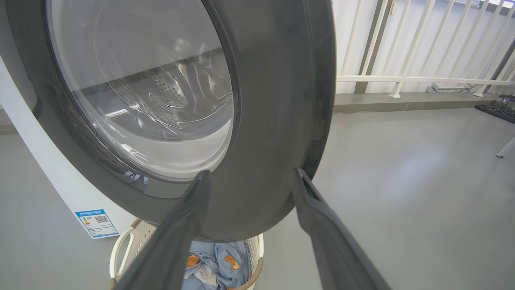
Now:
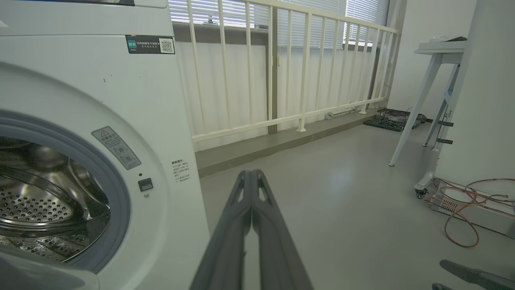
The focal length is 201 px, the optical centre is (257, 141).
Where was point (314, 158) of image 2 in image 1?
[401, 127]
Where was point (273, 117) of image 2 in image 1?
[367, 73]
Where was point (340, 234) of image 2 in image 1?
[416, 196]
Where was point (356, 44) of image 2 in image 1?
[500, 4]
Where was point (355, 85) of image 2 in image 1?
[479, 58]
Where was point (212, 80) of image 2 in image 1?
hidden
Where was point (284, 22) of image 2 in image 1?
out of view
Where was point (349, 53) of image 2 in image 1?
[486, 15]
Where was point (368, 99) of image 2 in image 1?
[492, 79]
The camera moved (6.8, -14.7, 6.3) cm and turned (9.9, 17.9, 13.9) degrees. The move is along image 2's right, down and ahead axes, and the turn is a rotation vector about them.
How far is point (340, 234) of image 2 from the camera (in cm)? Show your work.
In image 1: (416, 196)
Lens distortion: small
Corrected for the turn = (416, 196) rotated by (-9.9, -17.9, -13.9) degrees = (347, 193)
Disparity in y = 193 - 234 = -41 px
Pixels from centre = 193 - 141 = 52 px
Depth = (focal length × move down - pixels from centre × move ahead) / disparity = (201 × (-14.7) - 52 × 6.3) / (-41) = (-2954.7 - 327.6) / (-41) = -3282.3 / (-41) = 80.1 cm
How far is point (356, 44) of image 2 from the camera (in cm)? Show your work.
In image 1: (500, 4)
Lens distortion: too large to triangulate
Estimated depth ≈ 189.9 cm
